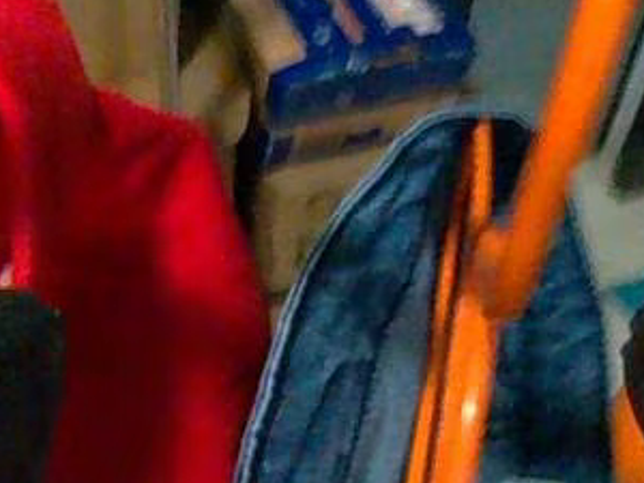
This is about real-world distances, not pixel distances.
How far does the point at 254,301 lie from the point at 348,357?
14.0 cm

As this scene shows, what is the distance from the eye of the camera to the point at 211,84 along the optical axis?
2.948 ft

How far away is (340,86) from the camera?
0.925m

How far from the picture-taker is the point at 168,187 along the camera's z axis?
31.3 cm

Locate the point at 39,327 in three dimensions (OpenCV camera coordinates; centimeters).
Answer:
(-3.0, 0.9, 9.1)

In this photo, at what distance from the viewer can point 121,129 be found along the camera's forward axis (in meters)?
0.285

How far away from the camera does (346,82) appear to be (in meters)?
0.926

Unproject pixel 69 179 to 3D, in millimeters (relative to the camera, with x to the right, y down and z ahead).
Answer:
(-76, -19, 257)

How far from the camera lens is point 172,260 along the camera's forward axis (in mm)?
326

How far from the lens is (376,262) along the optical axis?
23.5cm

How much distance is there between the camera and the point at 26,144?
0.766ft

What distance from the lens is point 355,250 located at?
233mm

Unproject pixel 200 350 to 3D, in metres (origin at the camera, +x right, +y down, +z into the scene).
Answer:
(-0.051, 0.045, 0.354)
